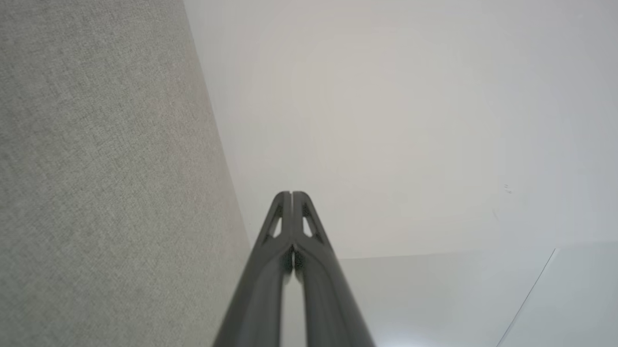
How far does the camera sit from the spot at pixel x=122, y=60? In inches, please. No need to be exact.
8 in.
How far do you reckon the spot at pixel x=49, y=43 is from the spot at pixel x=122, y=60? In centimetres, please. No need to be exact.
6 cm.
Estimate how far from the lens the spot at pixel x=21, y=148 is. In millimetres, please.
127 mm.
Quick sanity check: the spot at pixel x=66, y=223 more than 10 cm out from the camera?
Yes.
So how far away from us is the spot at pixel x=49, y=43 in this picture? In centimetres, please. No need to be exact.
14 cm.
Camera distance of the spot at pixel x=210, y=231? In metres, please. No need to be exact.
0.34 m.
